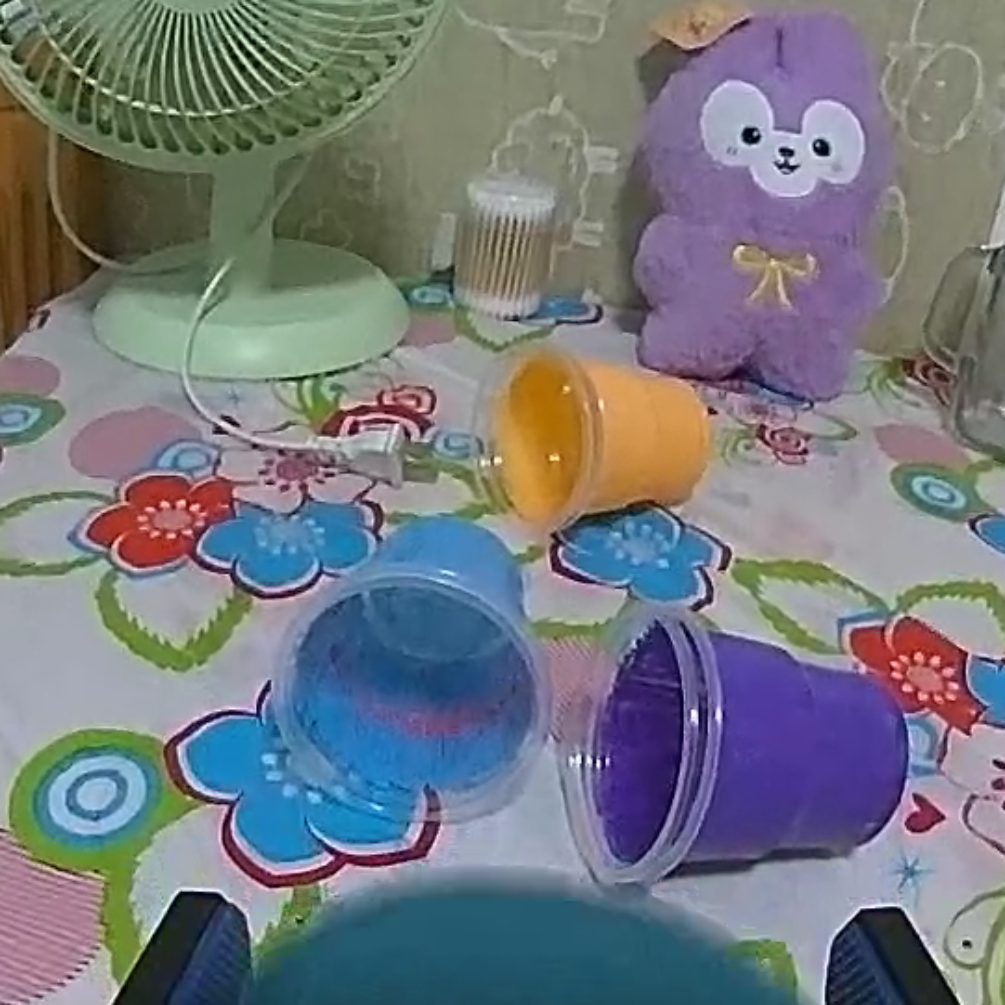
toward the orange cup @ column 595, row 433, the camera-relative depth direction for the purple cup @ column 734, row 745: farther
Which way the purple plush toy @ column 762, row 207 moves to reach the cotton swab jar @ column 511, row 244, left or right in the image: left.
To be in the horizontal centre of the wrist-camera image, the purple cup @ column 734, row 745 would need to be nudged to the left.
